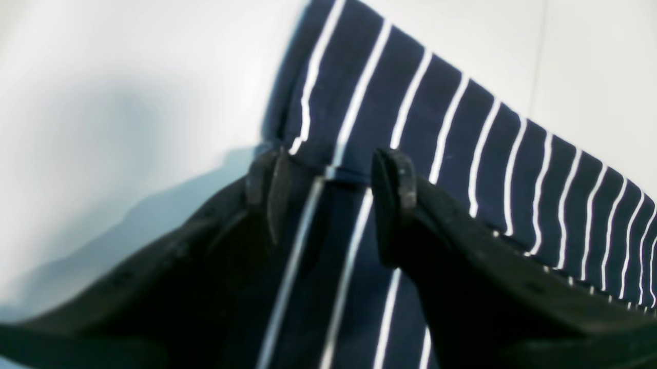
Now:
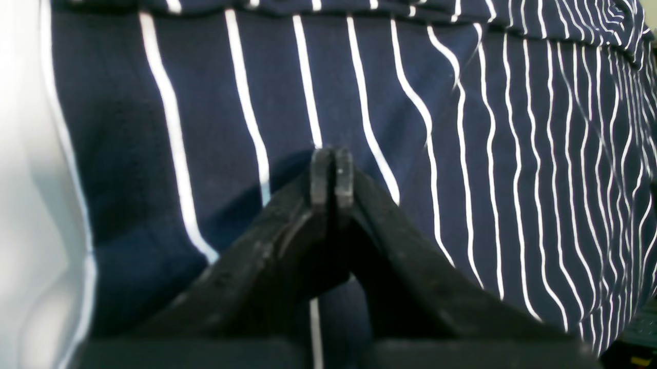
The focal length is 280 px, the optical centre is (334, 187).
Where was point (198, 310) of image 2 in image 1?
on the gripper
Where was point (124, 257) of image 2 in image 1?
moved
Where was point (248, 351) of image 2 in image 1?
on the gripper
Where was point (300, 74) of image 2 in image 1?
out of view
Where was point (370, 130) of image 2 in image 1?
out of view
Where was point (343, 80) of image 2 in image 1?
out of view
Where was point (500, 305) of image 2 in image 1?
on the gripper
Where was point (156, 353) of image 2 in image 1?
on the gripper
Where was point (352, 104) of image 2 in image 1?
out of view
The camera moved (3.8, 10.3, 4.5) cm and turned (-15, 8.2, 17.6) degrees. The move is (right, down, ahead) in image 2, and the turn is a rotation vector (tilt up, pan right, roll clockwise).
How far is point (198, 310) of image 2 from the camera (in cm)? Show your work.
In image 1: it moves with the camera, so can't triangulate
Estimated depth: about 5.4 cm
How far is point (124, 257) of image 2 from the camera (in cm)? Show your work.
In image 1: it moved, so can't triangulate
Estimated depth: about 8.8 cm
